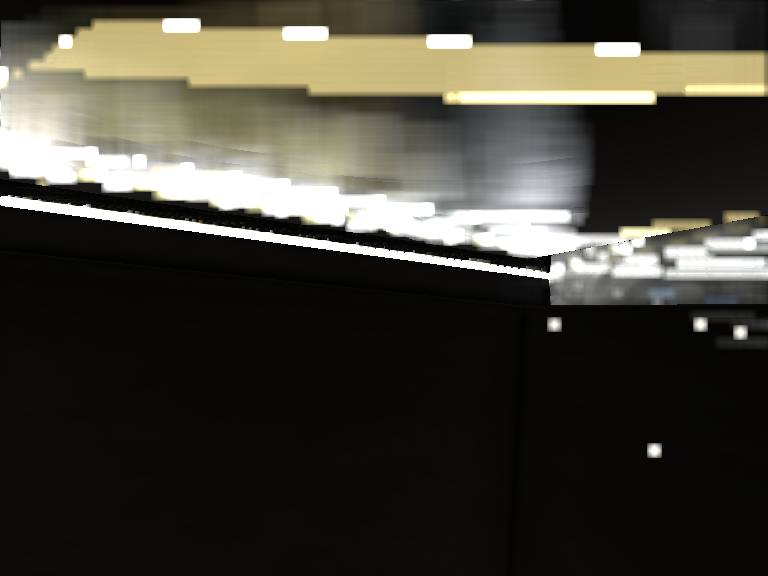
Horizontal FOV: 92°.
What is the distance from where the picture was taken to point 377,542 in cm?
21.2

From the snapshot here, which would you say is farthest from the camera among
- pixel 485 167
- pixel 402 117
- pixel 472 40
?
pixel 485 167

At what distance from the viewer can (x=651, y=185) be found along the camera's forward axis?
0.121 meters

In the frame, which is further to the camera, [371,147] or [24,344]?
[24,344]

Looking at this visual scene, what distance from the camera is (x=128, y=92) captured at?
9.1cm

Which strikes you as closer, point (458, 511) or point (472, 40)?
point (472, 40)

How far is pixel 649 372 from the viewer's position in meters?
0.166

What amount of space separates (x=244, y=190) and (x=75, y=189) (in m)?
0.093

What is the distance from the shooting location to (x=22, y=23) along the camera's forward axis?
7.1 cm

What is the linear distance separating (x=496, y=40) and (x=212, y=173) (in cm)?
11.7

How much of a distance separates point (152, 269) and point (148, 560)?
140 mm

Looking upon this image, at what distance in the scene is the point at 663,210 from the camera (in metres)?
0.143

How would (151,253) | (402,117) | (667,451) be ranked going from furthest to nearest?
(151,253)
(667,451)
(402,117)

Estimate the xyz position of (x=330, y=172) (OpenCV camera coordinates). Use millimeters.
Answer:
(-19, -41, 133)

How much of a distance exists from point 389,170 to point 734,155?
0.095m

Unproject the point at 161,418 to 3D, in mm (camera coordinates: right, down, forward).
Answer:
(-109, 64, 182)

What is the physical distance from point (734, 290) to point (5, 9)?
0.804 ft

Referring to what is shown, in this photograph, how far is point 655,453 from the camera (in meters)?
0.160

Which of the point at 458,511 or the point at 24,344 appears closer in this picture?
the point at 24,344

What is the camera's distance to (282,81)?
82 mm

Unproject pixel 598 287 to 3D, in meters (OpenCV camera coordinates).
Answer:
(0.131, 0.000, 0.227)

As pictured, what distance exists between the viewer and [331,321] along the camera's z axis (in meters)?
0.210

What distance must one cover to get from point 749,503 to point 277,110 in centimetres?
19.8
